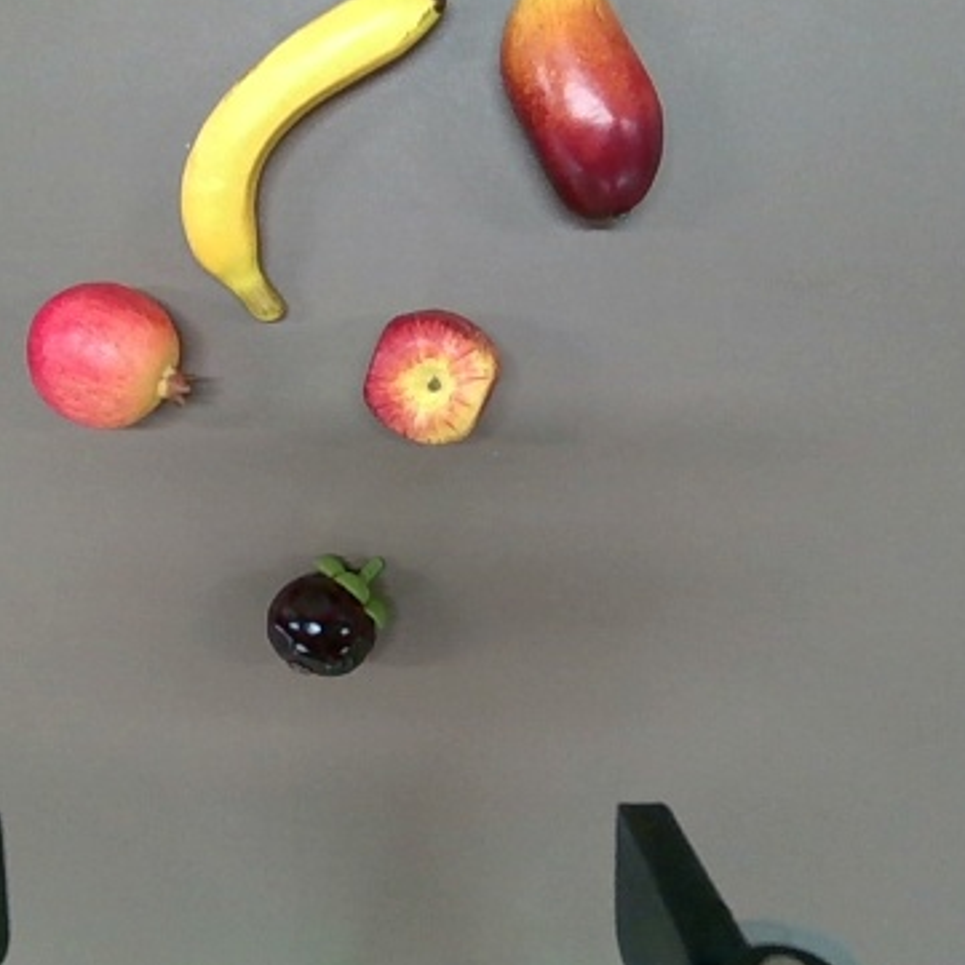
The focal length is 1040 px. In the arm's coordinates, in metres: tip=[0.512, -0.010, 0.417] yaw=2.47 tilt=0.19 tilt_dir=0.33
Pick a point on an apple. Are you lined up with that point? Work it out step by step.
Apple: at (431, 378)
Spot straight below the gripper: (436, 384)
Offset right in the picture ≈ -0.002 m
Offset up in the picture ≈ 0.003 m
Picture right, in the arm's axes = (cos(yaw), sin(yaw)) = (cos(2.47), sin(2.47)) = (-0.783, 0.622)
Picture up, in the arm's axes = (-sin(yaw), cos(yaw)) = (-0.622, -0.783)
Move = offset right · picture right + offset up · picture up = -0.002 · (-0.783, 0.622) + 0.003 · (-0.622, -0.783) = (0.000, -0.004) m
Target = tip + move = (0.512, -0.010) + (0.000, -0.004) = (0.512, -0.014) m
Length of the move = √(0.000² + (-0.004)²) = 0.004 m
Lined up (within 0.02 m)? 0.004 < 0.02, so yes
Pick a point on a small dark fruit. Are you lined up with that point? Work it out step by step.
Small dark fruit: at (322, 621)
Spot straight below the gripper: (436, 384)
Offset right in the picture ≈ -0.063 m
Offset up in the picture ≈ -0.133 m
Picture right, in the arm's axes = (cos(yaw), sin(yaw)) = (cos(2.47), sin(2.47)) = (-0.783, 0.622)
Picture up, in the arm's axes = (-sin(yaw), cos(yaw)) = (-0.622, -0.783)
Move = offset right · picture right + offset up · picture up = -0.063 · (-0.783, 0.622) + (-0.133) · (-0.622, -0.783) = (0.132, 0.065) m
Target = tip + move = (0.512, -0.010) + (0.132, 0.065) = (0.644, 0.055) m
Length of the move = √(0.132² + 0.065²) = 0.147 m
Lined up (within 0.02 m)? 0.147 ≥ 0.02, so no
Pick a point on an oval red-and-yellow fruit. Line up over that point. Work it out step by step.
Oval red-and-yellow fruit: at (584, 92)
Spot straight below the gripper: (436, 384)
Offset right in the picture ≈ 0.069 m
Offset up in the picture ≈ 0.138 m
Picture right, in the arm's axes = (cos(yaw), sin(yaw)) = (cos(2.47), sin(2.47)) = (-0.783, 0.622)
Picture up, in the arm's axes = (-sin(yaw), cos(yaw)) = (-0.622, -0.783)
Move = offset right · picture right + offset up · picture up = 0.069 · (-0.783, 0.622) + 0.138 · (-0.622, -0.783) = (-0.140, -0.065) m
Target = tip + move = (0.512, -0.010) + (-0.140, -0.065) = (0.372, -0.075) m
Length of the move = √((-0.140)² + (-0.065)²) = 0.154 m
Lined up to begin with (within 0.02 m)? 0.154 ≥ 0.02, so no
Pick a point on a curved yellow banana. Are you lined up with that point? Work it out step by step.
Curved yellow banana: at (239, 134)
Spot straight below the gripper: (436, 384)
Offset right in the picture ≈ -0.098 m
Offset up in the picture ≈ 0.122 m
Picture right, in the arm's axes = (cos(yaw), sin(yaw)) = (cos(2.47), sin(2.47)) = (-0.783, 0.622)
Picture up, in the arm's axes = (-sin(yaw), cos(yaw)) = (-0.622, -0.783)
Move = offset right · picture right + offset up · picture up = -0.098 · (-0.783, 0.622) + 0.122 · (-0.622, -0.783) = (0.001, -0.156) m
Target = tip + move = (0.512, -0.010) + (0.001, -0.156) = (0.513, -0.166) m
Length of the move = √(0.001² + (-0.156)²) = 0.156 m
Lined up (within 0.02 m)? 0.156 ≥ 0.02, so no
